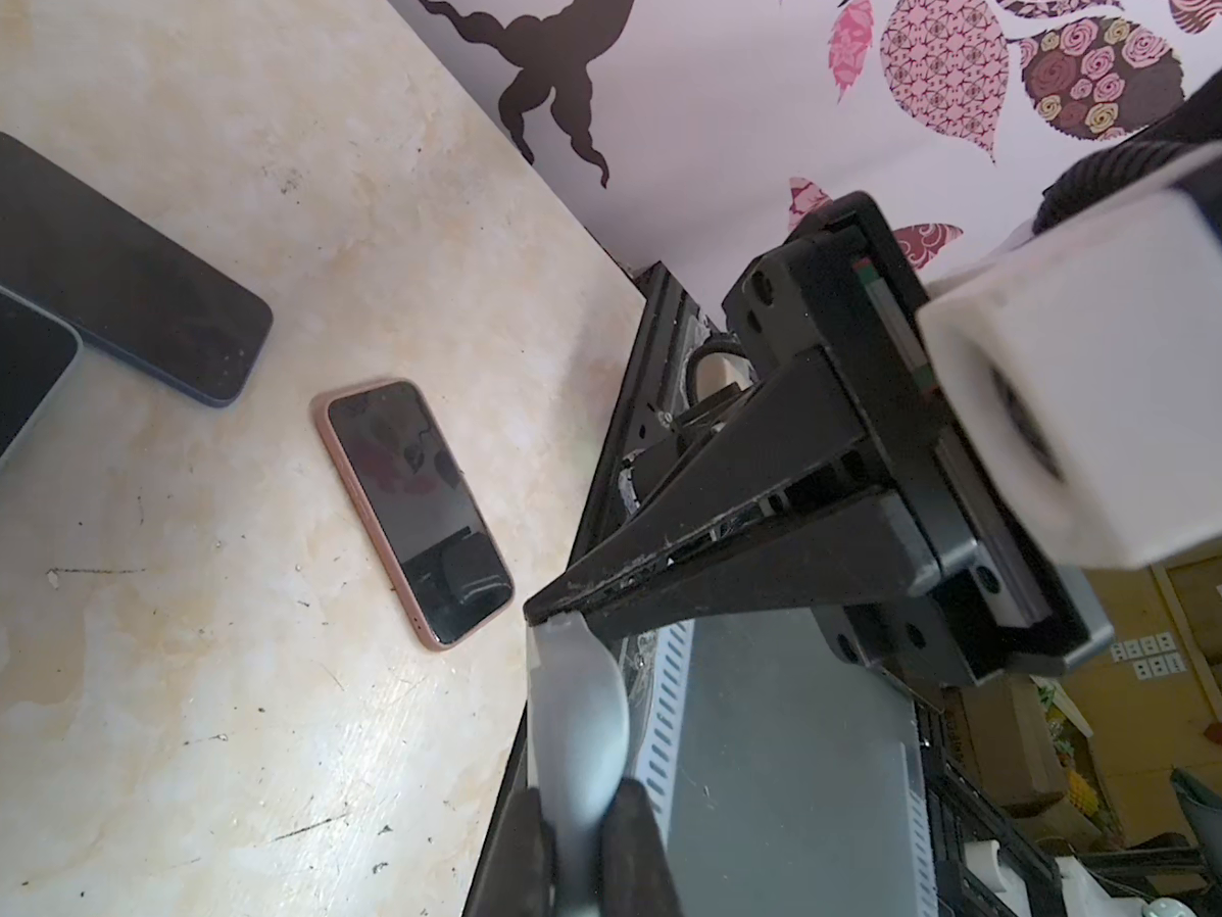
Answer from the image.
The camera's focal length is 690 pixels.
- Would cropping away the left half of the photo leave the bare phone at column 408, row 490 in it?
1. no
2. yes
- 1
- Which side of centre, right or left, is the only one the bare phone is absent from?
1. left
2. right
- 2
